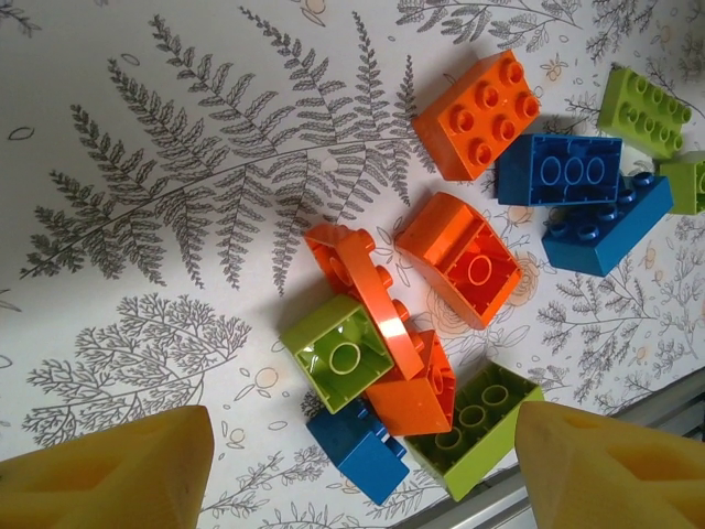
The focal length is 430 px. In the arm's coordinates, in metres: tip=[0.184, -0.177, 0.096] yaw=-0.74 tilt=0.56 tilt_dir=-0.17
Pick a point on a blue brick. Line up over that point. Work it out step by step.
Blue brick: at (546, 170)
Going straight down, the gripper lands at: (261, 323)
Offset right in the picture ≈ 0.134 m
Offset up in the picture ≈ 0.059 m
Picture right, in the arm's axes = (cos(yaw), sin(yaw)) = (cos(-0.74), sin(-0.74)) = (0.738, -0.674)
Picture up, in the arm's axes = (-sin(yaw), cos(yaw)) = (0.674, 0.738)
Move = offset right * picture right + offset up * picture up = 0.134 * (0.738, -0.674) + 0.059 * (0.674, 0.738) = (0.139, -0.047) m
Target = tip + move = (0.184, -0.177) + (0.139, -0.047) = (0.323, -0.224) m
Distance to move = sqrt(0.139^2 + (-0.047)^2) = 0.147 m
Already lined up (within 0.02 m)? 0.147 >= 0.02, so no
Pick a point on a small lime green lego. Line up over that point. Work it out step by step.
Small lime green lego: at (637, 112)
Going straight down, the gripper lands at: (261, 323)
Offset right in the picture ≈ 0.202 m
Offset up in the picture ≈ 0.090 m
Picture right, in the arm's axes = (cos(yaw), sin(yaw)) = (cos(-0.74), sin(-0.74)) = (0.738, -0.674)
Picture up, in the arm's axes = (-sin(yaw), cos(yaw)) = (0.674, 0.738)
Move = offset right * picture right + offset up * picture up = 0.202 * (0.738, -0.674) + 0.090 * (0.674, 0.738) = (0.210, -0.070) m
Target = tip + move = (0.184, -0.177) + (0.210, -0.070) = (0.394, -0.247) m
Distance to move = sqrt(0.210^2 + (-0.070)^2) = 0.221 m
Already lined up (within 0.02 m)? 0.221 >= 0.02, so no
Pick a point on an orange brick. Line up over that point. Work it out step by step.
Orange brick: at (474, 121)
Going straight down, the gripper lands at: (261, 323)
Offset right in the picture ≈ 0.082 m
Offset up in the picture ≈ 0.076 m
Picture right, in the arm's axes = (cos(yaw), sin(yaw)) = (cos(-0.74), sin(-0.74)) = (0.738, -0.674)
Picture up, in the arm's axes = (-sin(yaw), cos(yaw)) = (0.674, 0.738)
Move = offset right * picture right + offset up * picture up = 0.082 * (0.738, -0.674) + 0.076 * (0.674, 0.738) = (0.112, 0.001) m
Target = tip + move = (0.184, -0.177) + (0.112, 0.001) = (0.296, -0.176) m
Distance to move = sqrt(0.112^2 + 0.001^2) = 0.112 m
Already lined up (within 0.02 m)? 0.112 >= 0.02, so no
